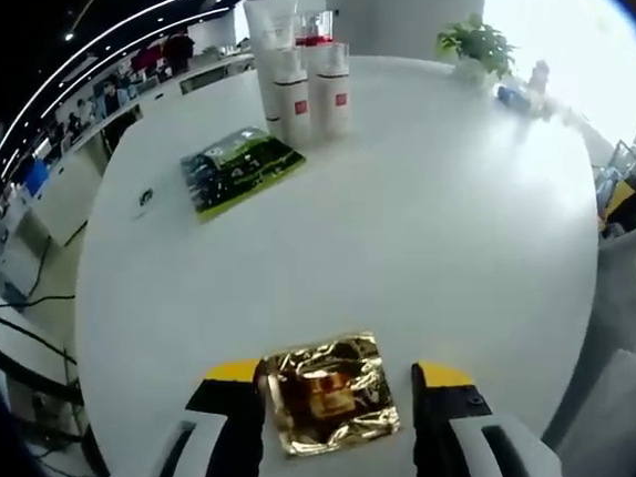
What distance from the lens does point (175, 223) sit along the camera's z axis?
19.7 centimetres

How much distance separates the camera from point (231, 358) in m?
0.12

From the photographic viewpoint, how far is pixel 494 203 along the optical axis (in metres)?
0.19

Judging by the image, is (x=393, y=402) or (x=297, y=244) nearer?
(x=393, y=402)

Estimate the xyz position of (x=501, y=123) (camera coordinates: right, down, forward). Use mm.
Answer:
(391, -267, 353)

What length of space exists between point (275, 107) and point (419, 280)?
216 mm

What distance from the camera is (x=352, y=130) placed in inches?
11.11

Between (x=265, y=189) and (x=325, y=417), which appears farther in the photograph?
(x=265, y=189)

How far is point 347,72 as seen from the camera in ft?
0.68

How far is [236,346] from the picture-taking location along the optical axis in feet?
0.41

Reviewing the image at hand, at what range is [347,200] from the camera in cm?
19.4

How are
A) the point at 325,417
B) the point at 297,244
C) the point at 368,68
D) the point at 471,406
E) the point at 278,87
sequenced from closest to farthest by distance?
the point at 471,406 → the point at 325,417 → the point at 297,244 → the point at 278,87 → the point at 368,68

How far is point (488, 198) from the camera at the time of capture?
0.19m

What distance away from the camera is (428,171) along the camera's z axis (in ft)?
0.72

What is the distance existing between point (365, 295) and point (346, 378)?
53 mm

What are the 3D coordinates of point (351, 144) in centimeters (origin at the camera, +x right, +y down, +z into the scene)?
(3.7, -10.9, 25.5)

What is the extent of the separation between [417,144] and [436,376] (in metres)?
0.26

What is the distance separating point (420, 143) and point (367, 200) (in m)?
0.14

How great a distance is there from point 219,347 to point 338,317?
3.00 inches

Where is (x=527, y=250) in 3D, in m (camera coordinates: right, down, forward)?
(0.188, 0.006, 0.149)

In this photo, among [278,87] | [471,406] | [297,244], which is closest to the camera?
[471,406]

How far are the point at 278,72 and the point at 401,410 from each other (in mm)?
281

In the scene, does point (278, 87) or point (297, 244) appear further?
point (278, 87)
